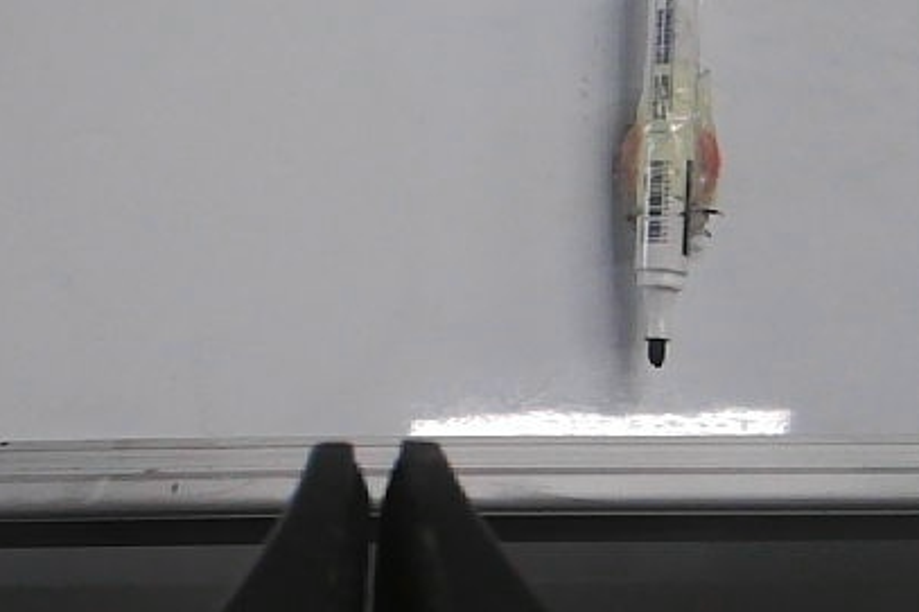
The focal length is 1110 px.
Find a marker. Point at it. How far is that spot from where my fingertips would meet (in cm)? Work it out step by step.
Where the fingertips would meet: pixel (372, 521), depth ≈ 11.6 cm
Marker: pixel (669, 154), depth ≈ 31.6 cm
Forward = object depth - fingertip depth = 31.6 - 11.6 = 20.0 cm
Right of the fingertips ≈ 8.4 cm
Down from the fingertips ≈ -4.7 cm
Distance = √(forward² + right² + down²) = √(20.0² + 8.4² + (-4.7)²) = 22.2 cm
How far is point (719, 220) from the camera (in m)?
0.336
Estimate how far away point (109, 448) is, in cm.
32.0
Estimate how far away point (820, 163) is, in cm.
34.2
